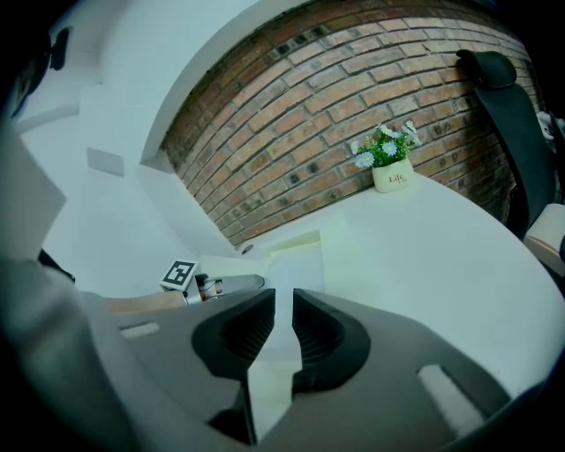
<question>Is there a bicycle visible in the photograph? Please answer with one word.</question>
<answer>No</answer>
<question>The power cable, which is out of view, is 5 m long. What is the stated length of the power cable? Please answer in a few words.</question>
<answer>5 m</answer>
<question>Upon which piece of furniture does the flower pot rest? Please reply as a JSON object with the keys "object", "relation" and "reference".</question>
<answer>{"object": "flower pot", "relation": "on", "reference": "white table"}</answer>
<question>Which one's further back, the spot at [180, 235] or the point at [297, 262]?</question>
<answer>The spot at [180, 235]</answer>
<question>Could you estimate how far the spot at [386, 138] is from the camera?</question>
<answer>259 mm</answer>
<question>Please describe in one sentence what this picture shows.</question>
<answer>A wide-angle view past a pair of black gripper fingers shows a white table with a small potted plant and other items on it, a brick wall behind it and a dark chair to the right.</answer>
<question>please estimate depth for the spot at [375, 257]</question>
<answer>210 mm</answer>
